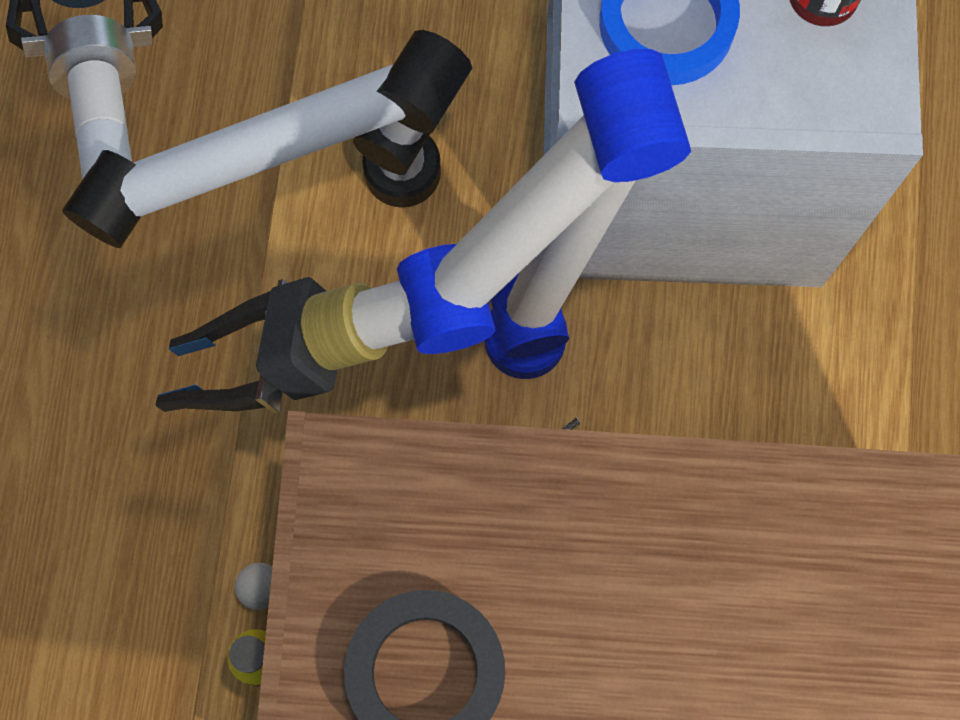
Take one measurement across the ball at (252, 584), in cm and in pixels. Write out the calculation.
Real size ≈ 4.0 cm
Edges: (250, 608), (255, 563)
Apparent size = √((255 - 250)² + (608 - 563)²) = 45 px
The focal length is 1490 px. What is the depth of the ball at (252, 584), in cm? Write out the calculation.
Distance = focal length · real size / apparent size = 1490 · 4.0 / 45 = 132.4 cm
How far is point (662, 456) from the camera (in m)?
1.13
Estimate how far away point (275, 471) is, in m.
1.41
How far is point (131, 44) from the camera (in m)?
1.36
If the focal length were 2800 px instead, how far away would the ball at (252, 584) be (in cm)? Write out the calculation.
Distance = focal length · real size / apparent size = 2800 · 4.0 / 45 = 248.9 cm
